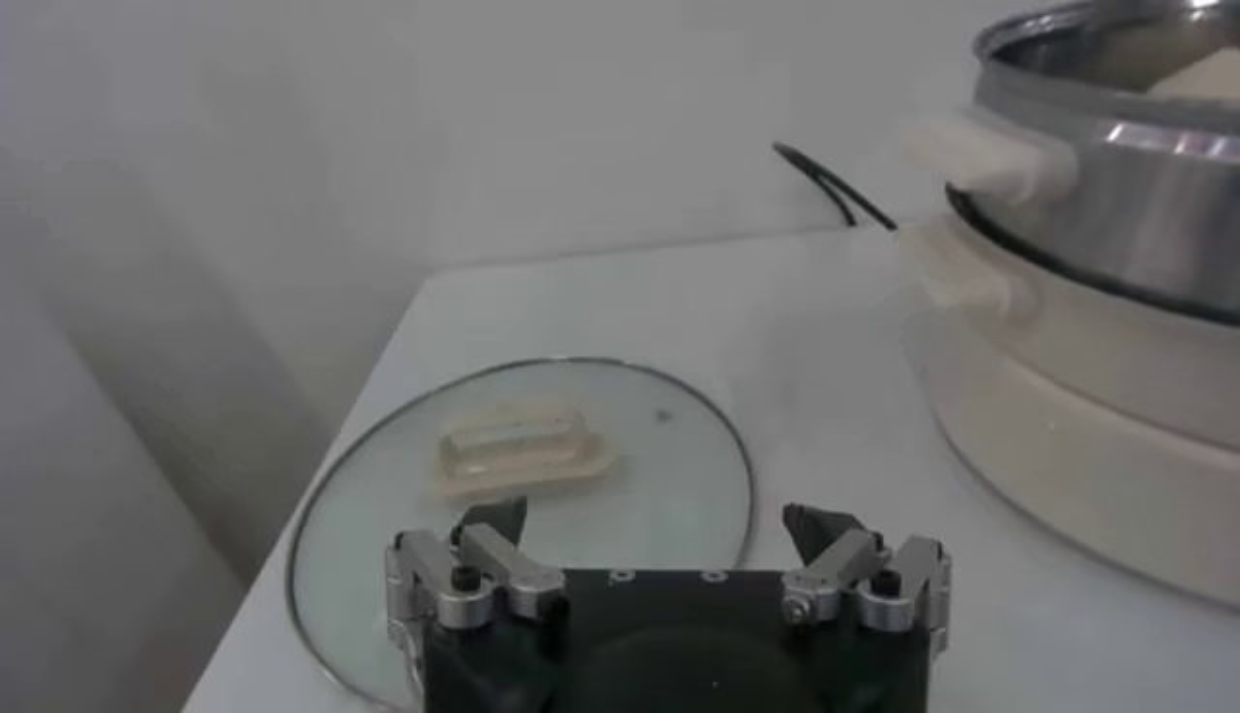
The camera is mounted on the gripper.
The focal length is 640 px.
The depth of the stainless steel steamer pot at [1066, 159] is 26.4cm.
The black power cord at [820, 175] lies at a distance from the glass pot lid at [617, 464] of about 29.9cm.
